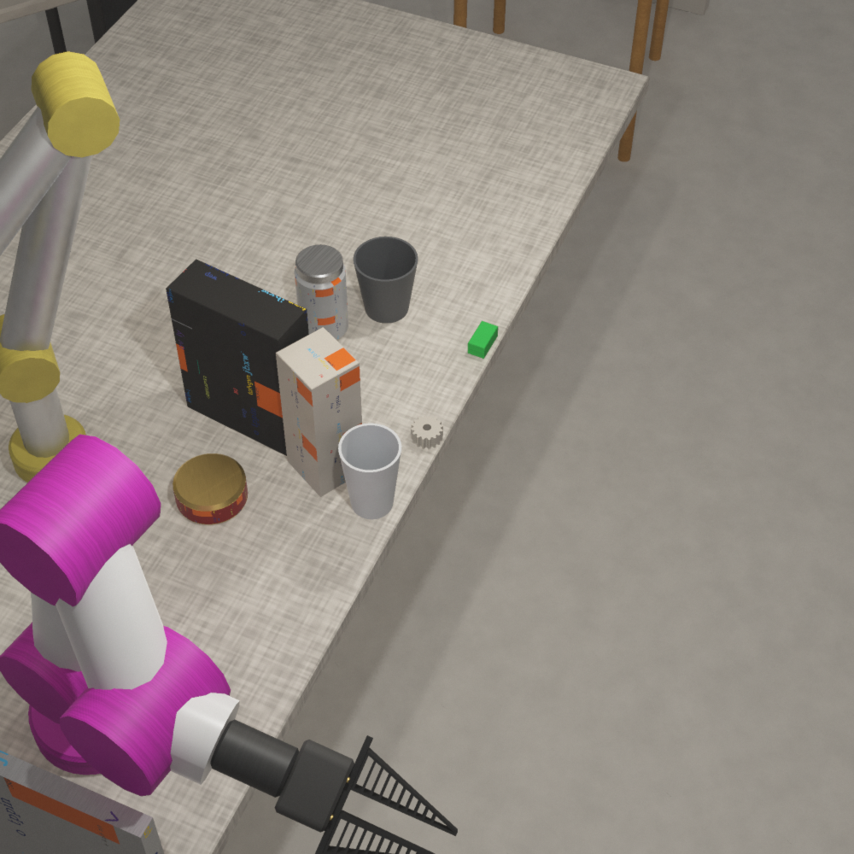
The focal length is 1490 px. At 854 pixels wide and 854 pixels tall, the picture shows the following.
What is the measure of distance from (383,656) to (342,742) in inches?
6.72

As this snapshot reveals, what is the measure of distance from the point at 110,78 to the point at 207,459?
805mm

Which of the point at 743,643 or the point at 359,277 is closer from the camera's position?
the point at 359,277

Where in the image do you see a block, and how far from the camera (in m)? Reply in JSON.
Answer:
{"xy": [482, 339], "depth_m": 1.897}

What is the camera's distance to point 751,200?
3.195 meters

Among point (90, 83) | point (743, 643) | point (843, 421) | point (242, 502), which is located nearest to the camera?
point (90, 83)

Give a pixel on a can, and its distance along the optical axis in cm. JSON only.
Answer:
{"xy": [210, 488], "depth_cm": 172.3}

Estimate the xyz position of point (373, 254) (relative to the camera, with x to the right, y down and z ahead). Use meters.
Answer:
(-0.069, -0.224, 1.929)

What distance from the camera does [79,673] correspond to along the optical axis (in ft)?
4.639

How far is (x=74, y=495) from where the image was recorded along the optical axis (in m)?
1.200

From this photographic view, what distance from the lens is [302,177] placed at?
2.128 m

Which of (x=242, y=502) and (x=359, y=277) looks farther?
(x=359, y=277)

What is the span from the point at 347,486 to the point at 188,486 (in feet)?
0.607

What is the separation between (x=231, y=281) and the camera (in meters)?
1.696

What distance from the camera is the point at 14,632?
1.638 meters

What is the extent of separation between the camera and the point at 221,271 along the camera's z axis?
1706mm

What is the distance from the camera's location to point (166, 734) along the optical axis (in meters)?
1.229

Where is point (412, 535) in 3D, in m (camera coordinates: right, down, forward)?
(-0.025, 0.190, 2.625)

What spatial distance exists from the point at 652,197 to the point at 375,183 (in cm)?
122.4
